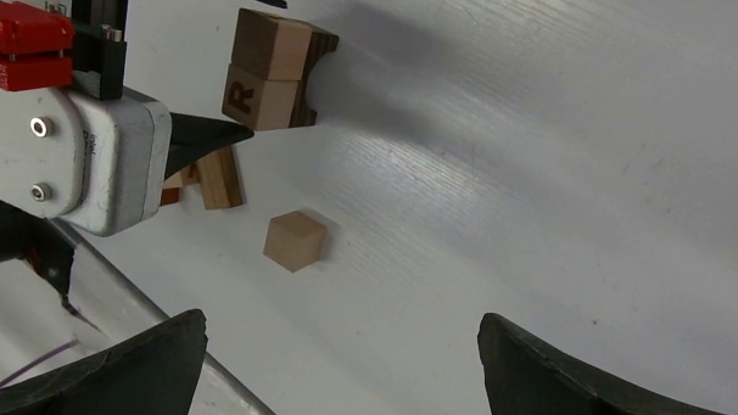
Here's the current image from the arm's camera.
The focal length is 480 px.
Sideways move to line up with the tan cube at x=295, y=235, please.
Approximately 0.039 metres to the left.
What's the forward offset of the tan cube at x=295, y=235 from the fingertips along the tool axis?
0.141 metres or so.
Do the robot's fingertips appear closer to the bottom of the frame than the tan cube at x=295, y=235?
Yes.
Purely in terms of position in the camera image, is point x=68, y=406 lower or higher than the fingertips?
Point x=68, y=406 is lower in the camera image.
